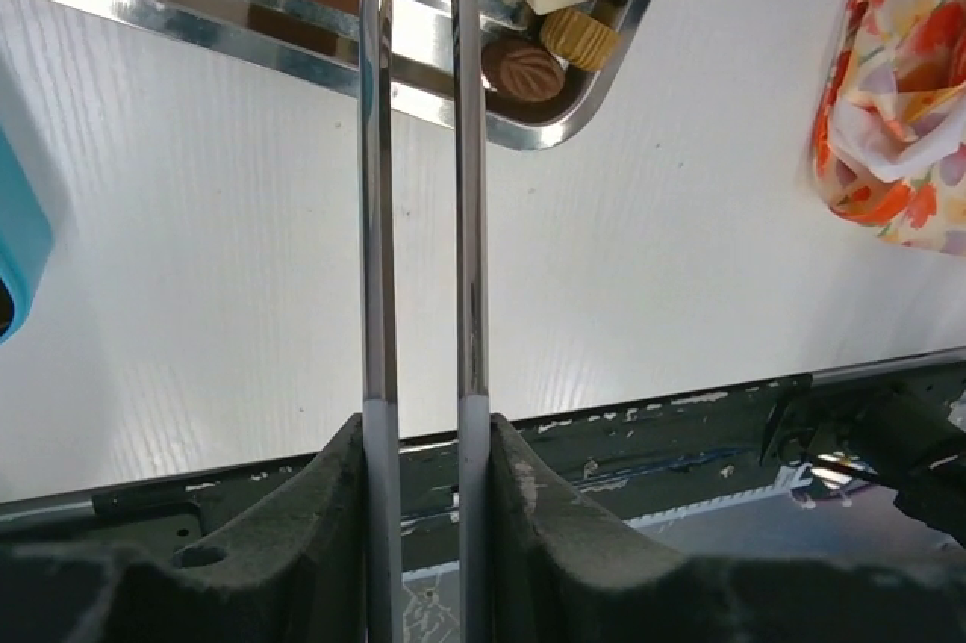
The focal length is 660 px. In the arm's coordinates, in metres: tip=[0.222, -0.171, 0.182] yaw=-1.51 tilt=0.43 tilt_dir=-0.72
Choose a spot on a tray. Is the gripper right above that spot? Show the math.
Tray: at (224, 12)
Going straight down, the gripper lands at: (309, 178)
Offset right in the image: about -0.024 m
Offset up in the image: about 0.068 m
Image right, in the arm's axes = (cos(yaw), sin(yaw)) = (cos(-1.51), sin(-1.51)) = (0.061, -0.998)
Image up, in the arm's axes = (-sin(yaw), cos(yaw)) = (0.998, 0.061)
Move = offset right * image right + offset up * image up = -0.024 * (0.061, -0.998) + 0.068 * (0.998, 0.061) = (0.066, 0.028) m
New position = tip + move = (0.222, -0.171) + (0.066, 0.028) = (0.288, -0.143) m
Length of the move = sqrt(0.066^2 + 0.028^2) = 0.072 m
Lined up (within 0.02 m)? 0.072 >= 0.02, so no
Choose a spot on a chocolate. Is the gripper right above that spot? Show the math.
Chocolate: at (523, 71)
Going straight down, the gripper lands at: (309, 178)
Offset right in the image: about 0.092 m
Offset up in the image: about 0.042 m
Image right, in the arm's axes = (cos(yaw), sin(yaw)) = (cos(-1.51), sin(-1.51)) = (0.061, -0.998)
Image up, in the arm's axes = (-sin(yaw), cos(yaw)) = (0.998, 0.061)
Move = offset right * image right + offset up * image up = 0.092 * (0.061, -0.998) + 0.042 * (0.998, 0.061) = (0.048, -0.089) m
New position = tip + move = (0.222, -0.171) + (0.048, -0.089) = (0.270, -0.260) m
Length of the move = sqrt(0.048^2 + (-0.089)^2) = 0.101 m
Lined up (within 0.02 m)? 0.101 >= 0.02, so no
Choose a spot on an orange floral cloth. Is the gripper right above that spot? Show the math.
Orange floral cloth: at (954, 43)
Going straight down, the gripper lands at: (309, 178)
Offset right in the image: about 0.334 m
Offset up in the image: about 0.041 m
Image right, in the arm's axes = (cos(yaw), sin(yaw)) = (cos(-1.51), sin(-1.51)) = (0.061, -0.998)
Image up, in the arm's axes = (-sin(yaw), cos(yaw)) = (0.998, 0.061)
Move = offset right * image right + offset up * image up = 0.334 * (0.061, -0.998) + 0.041 * (0.998, 0.061) = (0.061, -0.331) m
New position = tip + move = (0.222, -0.171) + (0.061, -0.331) = (0.283, -0.502) m
Length of the move = sqrt(0.061^2 + (-0.331)^2) = 0.337 m
Lined up (within 0.02 m)? 0.337 >= 0.02, so no
